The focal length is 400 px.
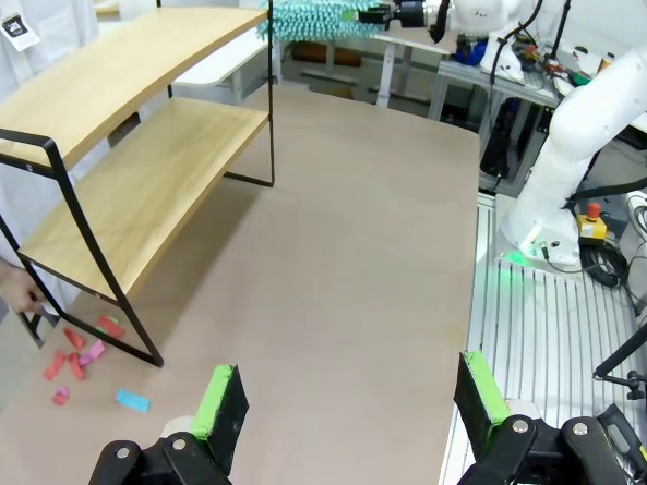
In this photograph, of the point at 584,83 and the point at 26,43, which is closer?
the point at 26,43

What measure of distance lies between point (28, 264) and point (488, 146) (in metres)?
2.224

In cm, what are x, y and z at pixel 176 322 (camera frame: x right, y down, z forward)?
(-21.6, 11.6, 54.7)

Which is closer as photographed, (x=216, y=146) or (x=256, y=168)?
(x=216, y=146)

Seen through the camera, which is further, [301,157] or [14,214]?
[301,157]

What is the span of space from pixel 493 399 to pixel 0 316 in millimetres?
2080

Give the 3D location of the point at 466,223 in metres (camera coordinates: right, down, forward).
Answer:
(0.273, -0.036, 0.725)

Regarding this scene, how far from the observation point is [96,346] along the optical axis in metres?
0.506

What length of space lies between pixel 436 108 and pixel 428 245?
5.022 feet

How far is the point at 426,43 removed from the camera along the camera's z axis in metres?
1.779

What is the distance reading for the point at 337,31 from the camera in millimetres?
775

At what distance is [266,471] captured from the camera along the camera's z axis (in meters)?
0.418

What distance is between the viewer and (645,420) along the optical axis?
57.7 cm

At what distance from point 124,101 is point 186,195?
0.638ft

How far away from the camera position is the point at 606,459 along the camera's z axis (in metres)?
0.068

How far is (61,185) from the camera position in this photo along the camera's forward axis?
0.847ft

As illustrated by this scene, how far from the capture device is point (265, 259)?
2.084ft

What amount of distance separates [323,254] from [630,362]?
0.734m

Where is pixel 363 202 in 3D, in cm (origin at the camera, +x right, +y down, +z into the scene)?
(7.6, -7.6, 74.4)

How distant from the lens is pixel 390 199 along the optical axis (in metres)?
0.753

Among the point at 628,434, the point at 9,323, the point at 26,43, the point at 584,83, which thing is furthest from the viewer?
the point at 584,83

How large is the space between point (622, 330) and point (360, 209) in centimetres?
69.1

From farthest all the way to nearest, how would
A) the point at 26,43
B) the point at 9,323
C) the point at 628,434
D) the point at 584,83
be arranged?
1. the point at 584,83
2. the point at 9,323
3. the point at 628,434
4. the point at 26,43
